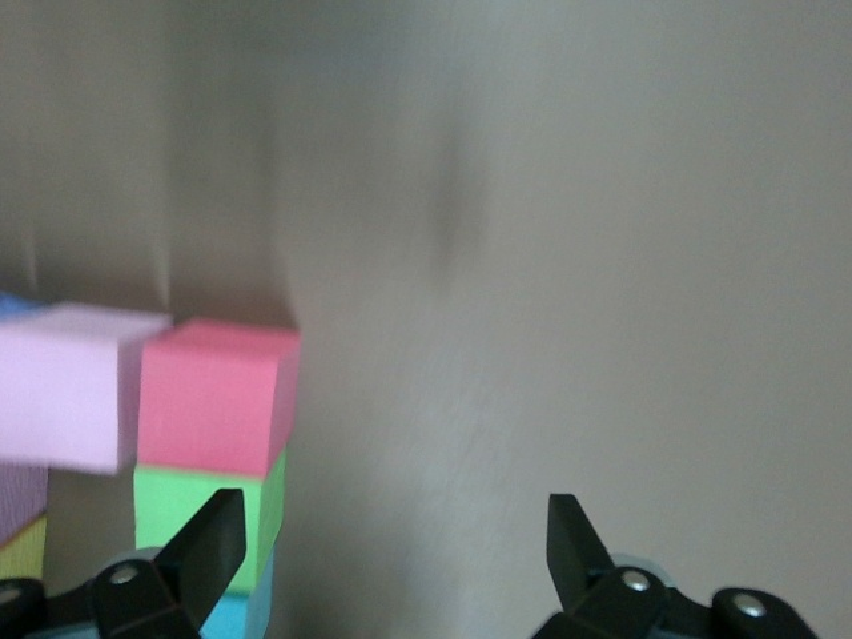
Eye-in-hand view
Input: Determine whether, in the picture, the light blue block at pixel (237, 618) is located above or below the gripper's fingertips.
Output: below
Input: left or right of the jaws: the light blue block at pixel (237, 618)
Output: left
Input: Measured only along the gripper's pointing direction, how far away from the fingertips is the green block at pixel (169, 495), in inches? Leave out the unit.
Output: 3.0
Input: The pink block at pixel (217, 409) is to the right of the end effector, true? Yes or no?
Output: no
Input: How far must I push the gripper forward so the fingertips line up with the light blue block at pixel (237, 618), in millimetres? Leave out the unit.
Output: 85
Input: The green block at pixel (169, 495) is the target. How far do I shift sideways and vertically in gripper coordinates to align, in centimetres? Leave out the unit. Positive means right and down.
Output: -11.4, 2.6
